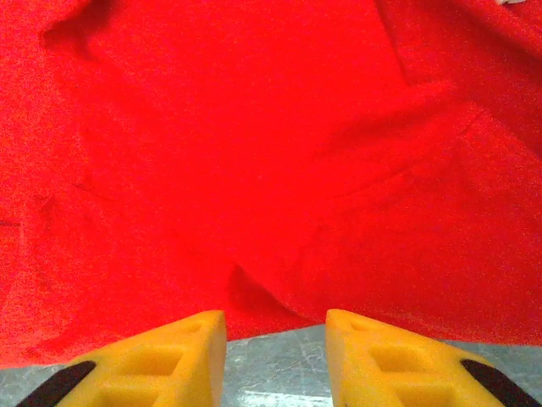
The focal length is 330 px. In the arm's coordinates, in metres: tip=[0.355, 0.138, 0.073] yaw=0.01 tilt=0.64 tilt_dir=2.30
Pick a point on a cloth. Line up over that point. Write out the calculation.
Cloth: pixel (277, 163)
Where the gripper would land: (328, 286)
Gap right in the image ≈ -0.023 m
Gap up in the image ≈ 0.053 m
Image right, in the arm's axes = (cos(yaw), sin(yaw)) = (cos(0.01), sin(0.01)) = (1.000, 0.010)
Image up, in the arm's axes = (-sin(yaw), cos(yaw)) = (-0.010, 1.000)
Move = gap right · image right + gap up · image up = -0.023 · (1.000, 0.010) + 0.053 · (-0.010, 1.000) = (-0.024, 0.053) m
Target = tip + move = (0.355, 0.138) + (-0.024, 0.053) = (0.331, 0.191) m
Length of the move = √((-0.024)² + 0.053²) = 0.058 m
Lined up already (within 0.02 m)? 0.058 ≥ 0.02, so no
